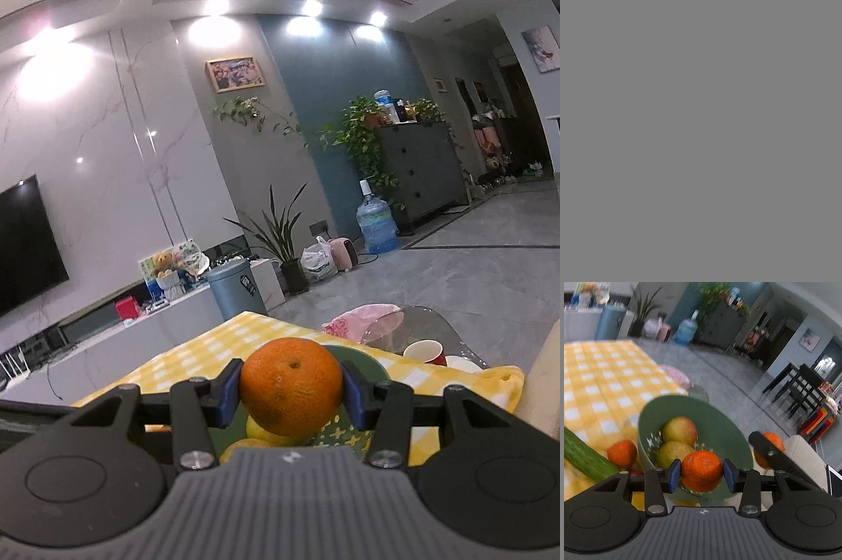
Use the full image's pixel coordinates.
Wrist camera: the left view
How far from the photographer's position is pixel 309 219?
2.471 m

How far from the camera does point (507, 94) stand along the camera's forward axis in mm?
4131

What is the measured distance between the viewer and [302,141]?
241.1 cm

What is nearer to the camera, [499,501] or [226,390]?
[499,501]

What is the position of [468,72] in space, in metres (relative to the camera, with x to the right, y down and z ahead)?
(2.999, -3.398, 3.767)

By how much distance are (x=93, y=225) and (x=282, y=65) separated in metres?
1.945

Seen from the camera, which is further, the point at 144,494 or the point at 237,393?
the point at 237,393

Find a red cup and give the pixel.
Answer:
(424, 353)

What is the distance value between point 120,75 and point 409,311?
2273 mm

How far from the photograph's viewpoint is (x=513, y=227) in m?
1.819

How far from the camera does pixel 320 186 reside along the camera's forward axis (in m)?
2.503

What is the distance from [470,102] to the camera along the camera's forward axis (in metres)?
3.713

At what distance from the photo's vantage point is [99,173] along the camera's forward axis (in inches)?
67.79

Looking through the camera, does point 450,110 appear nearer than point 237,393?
No

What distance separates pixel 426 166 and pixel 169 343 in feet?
8.576

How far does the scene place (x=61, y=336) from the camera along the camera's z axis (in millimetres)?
1657

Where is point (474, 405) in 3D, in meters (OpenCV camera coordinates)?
(0.054, 0.035, 0.073)

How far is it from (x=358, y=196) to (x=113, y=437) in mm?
2808
